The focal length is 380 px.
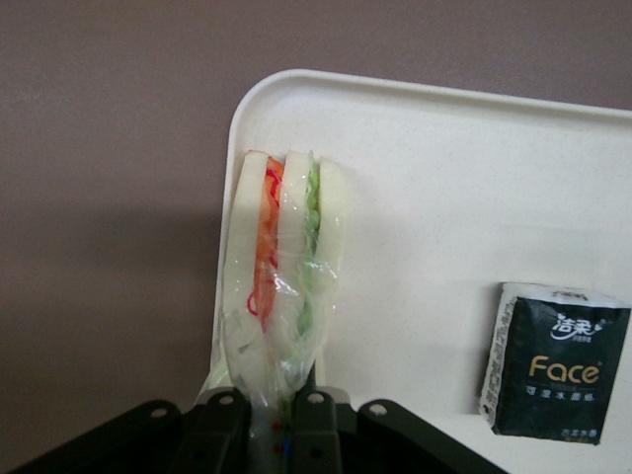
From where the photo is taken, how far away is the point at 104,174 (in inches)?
8.06

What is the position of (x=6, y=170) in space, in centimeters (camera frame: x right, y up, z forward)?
(-16.9, 3.9, 20.6)

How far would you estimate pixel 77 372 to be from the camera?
22.4 cm

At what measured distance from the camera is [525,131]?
0.631 feet

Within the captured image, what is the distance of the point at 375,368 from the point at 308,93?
6.01 inches

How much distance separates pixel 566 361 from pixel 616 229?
0.245ft

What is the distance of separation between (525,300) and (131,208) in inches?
8.19

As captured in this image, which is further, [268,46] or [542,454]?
[542,454]

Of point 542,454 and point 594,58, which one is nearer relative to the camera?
point 594,58

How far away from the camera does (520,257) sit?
0.202 metres

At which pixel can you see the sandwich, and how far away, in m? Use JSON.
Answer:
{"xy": [284, 259], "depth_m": 0.144}

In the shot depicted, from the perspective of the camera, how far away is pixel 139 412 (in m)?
0.108

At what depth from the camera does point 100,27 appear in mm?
193

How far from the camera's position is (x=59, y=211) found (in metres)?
0.209

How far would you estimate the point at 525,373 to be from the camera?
0.188 meters

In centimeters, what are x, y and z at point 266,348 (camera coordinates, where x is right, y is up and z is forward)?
(-1.7, -3.5, 12.7)

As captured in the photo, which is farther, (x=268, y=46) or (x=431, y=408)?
(x=431, y=408)

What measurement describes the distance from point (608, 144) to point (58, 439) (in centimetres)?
35.0
